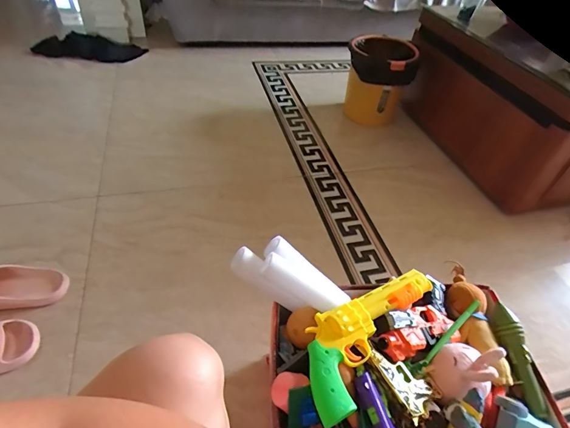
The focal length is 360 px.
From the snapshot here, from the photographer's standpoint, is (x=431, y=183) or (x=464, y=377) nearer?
(x=464, y=377)

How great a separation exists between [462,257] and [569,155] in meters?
0.421

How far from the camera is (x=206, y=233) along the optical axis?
41.06 inches

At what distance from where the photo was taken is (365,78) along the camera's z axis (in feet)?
4.775

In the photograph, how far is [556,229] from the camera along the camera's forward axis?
1.181 metres

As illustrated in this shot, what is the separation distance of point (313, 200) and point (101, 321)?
2.205 feet

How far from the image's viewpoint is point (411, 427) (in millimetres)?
458

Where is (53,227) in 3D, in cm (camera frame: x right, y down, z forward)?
(-67.6, 4.0, 105.6)

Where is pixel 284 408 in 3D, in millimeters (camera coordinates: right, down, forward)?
(-1, 247, 458)

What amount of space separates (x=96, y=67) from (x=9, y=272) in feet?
3.673

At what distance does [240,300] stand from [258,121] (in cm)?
84.6

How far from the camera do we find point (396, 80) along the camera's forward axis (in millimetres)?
1423

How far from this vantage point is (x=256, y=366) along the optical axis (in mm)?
766

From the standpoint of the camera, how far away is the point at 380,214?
1140 mm

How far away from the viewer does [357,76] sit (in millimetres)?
1457

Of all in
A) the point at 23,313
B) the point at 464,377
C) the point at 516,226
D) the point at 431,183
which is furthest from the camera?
the point at 431,183

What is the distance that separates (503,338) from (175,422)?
1.692ft

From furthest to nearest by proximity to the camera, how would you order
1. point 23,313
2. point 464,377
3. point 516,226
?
point 516,226 > point 23,313 > point 464,377

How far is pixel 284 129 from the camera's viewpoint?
1.427 meters

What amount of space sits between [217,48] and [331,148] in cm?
100.2

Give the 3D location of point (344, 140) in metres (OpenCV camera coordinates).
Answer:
(0.237, -0.292, 1.429)

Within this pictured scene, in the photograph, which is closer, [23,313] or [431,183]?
[23,313]

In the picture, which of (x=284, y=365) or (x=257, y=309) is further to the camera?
(x=257, y=309)
